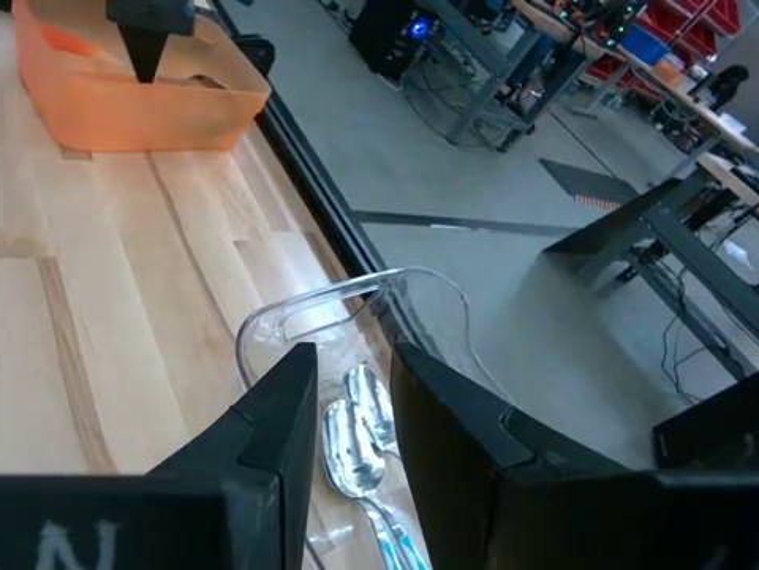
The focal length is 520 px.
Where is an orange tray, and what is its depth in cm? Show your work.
Pixel: (109, 113)
Edge pixels: (19, 72), (268, 95)
Apparent span = √((268 - 19)² + (95 - 72)²) = 250 px
True span ≈ 19.9 cm
Depth = focal length · true span / apparent span = 520 · 19.9 / 250 = 41.4 cm
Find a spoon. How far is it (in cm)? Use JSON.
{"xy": [353, 461], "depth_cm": 31.9}
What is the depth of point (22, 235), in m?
0.324
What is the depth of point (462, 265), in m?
2.329
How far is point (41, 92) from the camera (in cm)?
38.9
